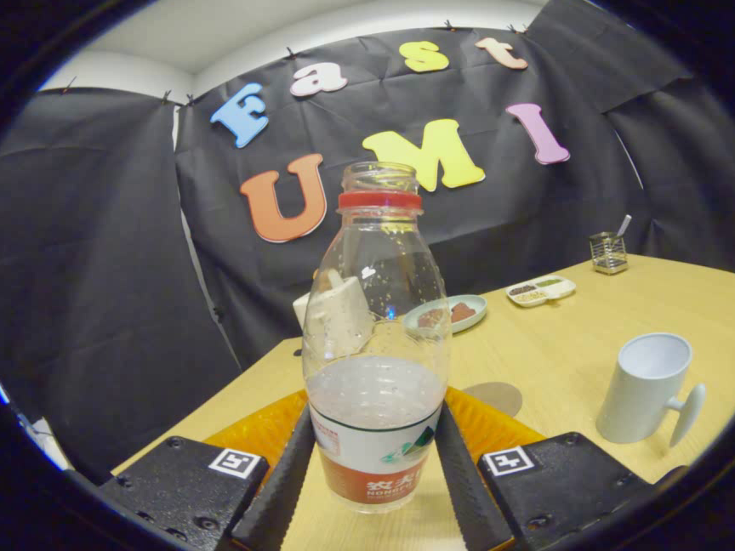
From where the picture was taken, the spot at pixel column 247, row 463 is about 6.4 centimetres away.
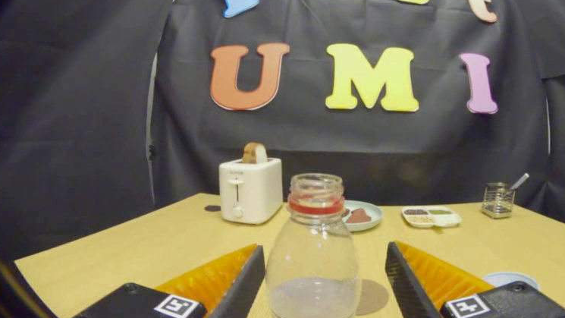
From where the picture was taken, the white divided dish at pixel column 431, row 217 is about 53.4 centimetres away.
